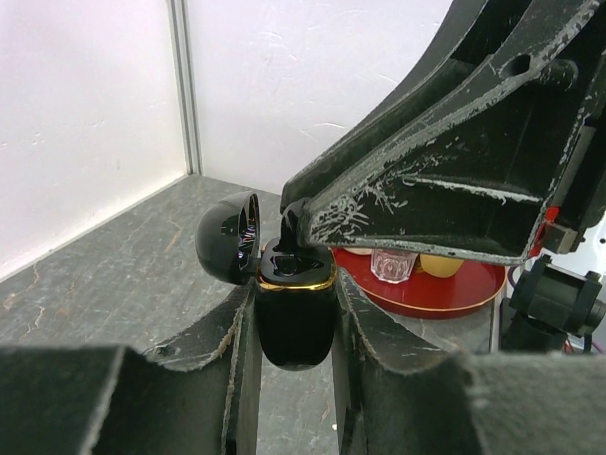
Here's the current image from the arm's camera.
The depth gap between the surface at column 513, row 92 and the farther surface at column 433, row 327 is 0.43 m.
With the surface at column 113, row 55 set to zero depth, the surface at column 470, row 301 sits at -0.12 m.
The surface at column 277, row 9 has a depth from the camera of 0.75 m.
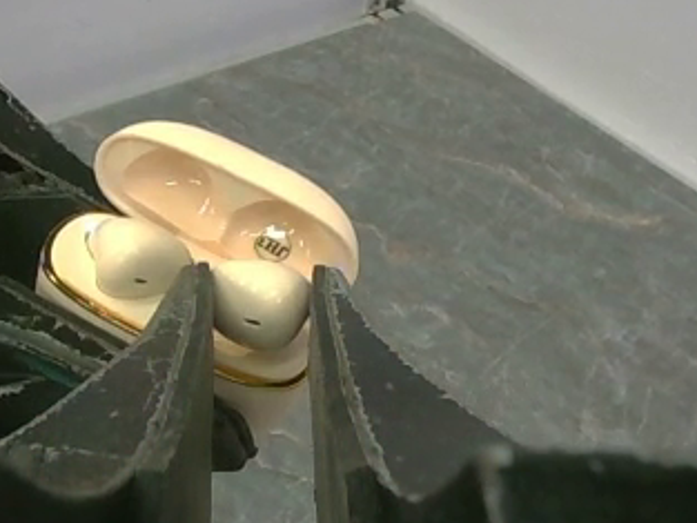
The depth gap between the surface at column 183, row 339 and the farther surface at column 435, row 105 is 0.66 m.
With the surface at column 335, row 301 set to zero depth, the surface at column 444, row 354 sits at 0.44 m.
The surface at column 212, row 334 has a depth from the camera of 0.13 m.
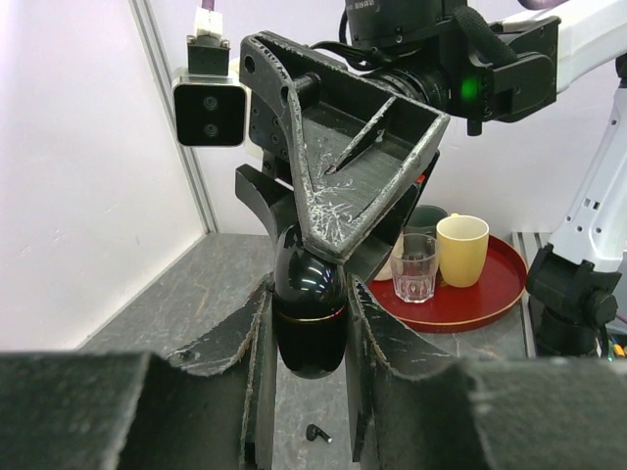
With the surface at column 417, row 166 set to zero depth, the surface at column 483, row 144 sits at 0.56 m.
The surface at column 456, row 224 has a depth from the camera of 0.63 m.
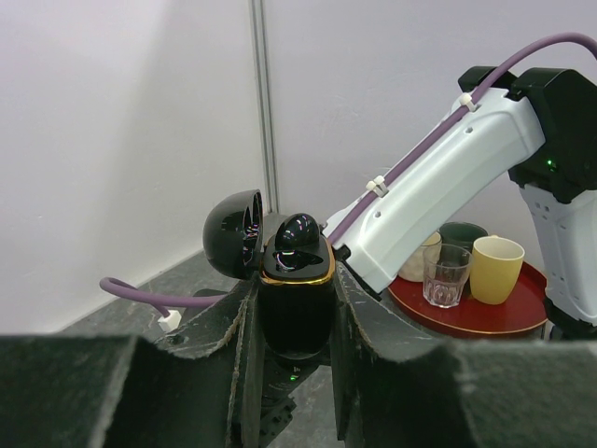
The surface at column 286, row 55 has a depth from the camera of 0.91 m.
